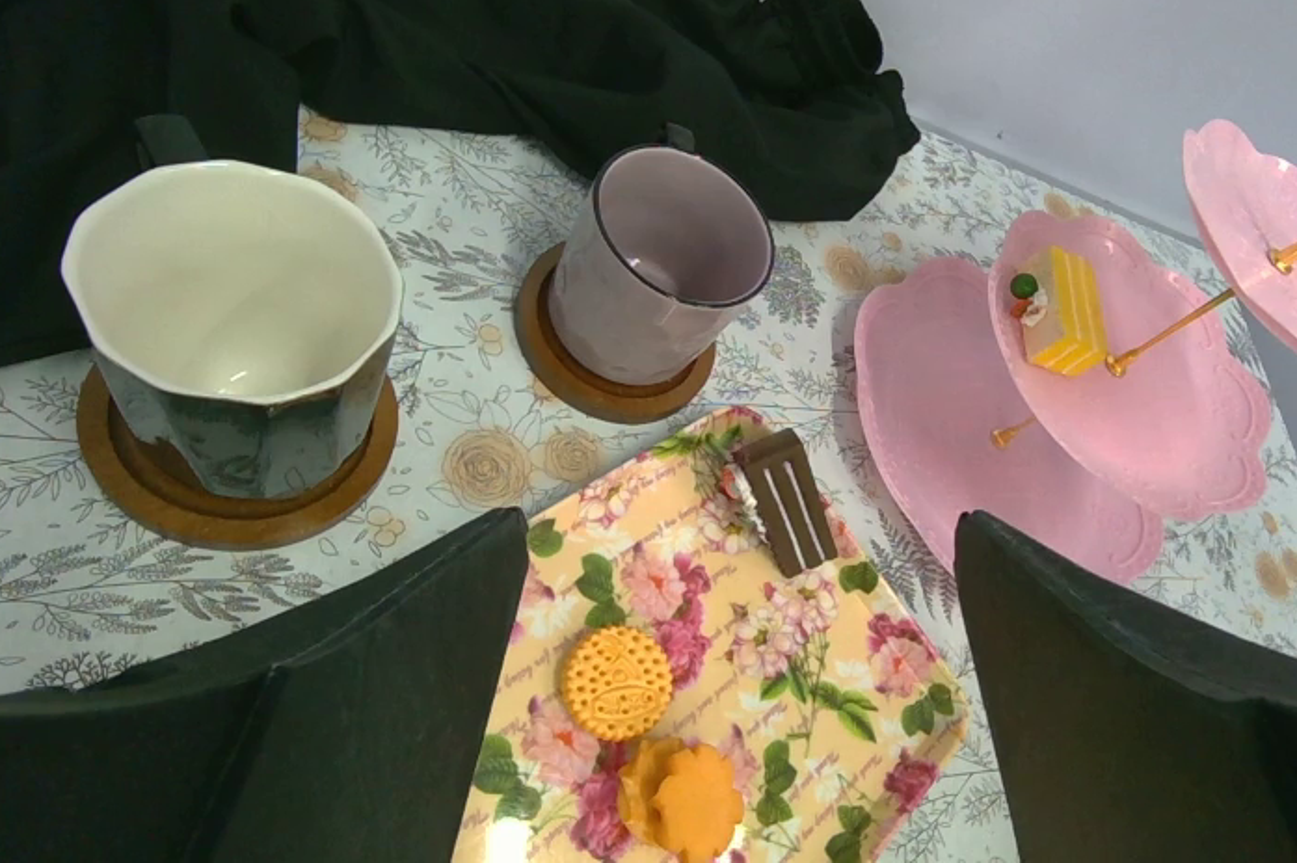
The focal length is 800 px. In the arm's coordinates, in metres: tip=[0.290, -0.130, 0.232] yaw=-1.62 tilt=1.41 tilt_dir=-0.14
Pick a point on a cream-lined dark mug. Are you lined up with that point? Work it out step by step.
Cream-lined dark mug: at (226, 266)
Spot straight below the gripper: (491, 714)
Offset right in the picture ≈ -0.125 m
Offset up in the picture ≈ 0.124 m
Picture right, in the arm's axes = (cos(yaw), sin(yaw)) = (cos(-1.62), sin(-1.62)) = (-0.049, -0.999)
Picture up, in the arm's axes = (-sin(yaw), cos(yaw)) = (0.999, -0.049)
Move = offset right * picture right + offset up * picture up = -0.125 * (-0.049, -0.999) + 0.124 * (0.999, -0.049) = (0.130, 0.119) m
Target = tip + move = (0.290, -0.130) + (0.130, 0.119) = (0.420, -0.011) m
Length of the move = sqrt(0.130^2 + 0.119^2) = 0.176 m
Lined up (within 0.02 m)? 0.176 >= 0.02, so no
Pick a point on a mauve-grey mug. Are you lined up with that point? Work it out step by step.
Mauve-grey mug: at (648, 207)
Spot straight below the gripper: (491, 714)
Offset right in the picture ≈ 0.027 m
Offset up in the picture ≈ 0.233 m
Picture right, in the arm's axes = (cos(yaw), sin(yaw)) = (cos(-1.62), sin(-1.62)) = (-0.049, -0.999)
Picture up, in the arm's axes = (-sin(yaw), cos(yaw)) = (0.999, -0.049)
Move = offset right * picture right + offset up * picture up = 0.027 * (-0.049, -0.999) + 0.233 * (0.999, -0.049) = (0.231, -0.038) m
Target = tip + move = (0.290, -0.130) + (0.231, -0.038) = (0.521, -0.168) m
Length of the move = sqrt(0.231^2 + (-0.038)^2) = 0.234 m
Lined up (within 0.02 m)? 0.234 >= 0.02, so no
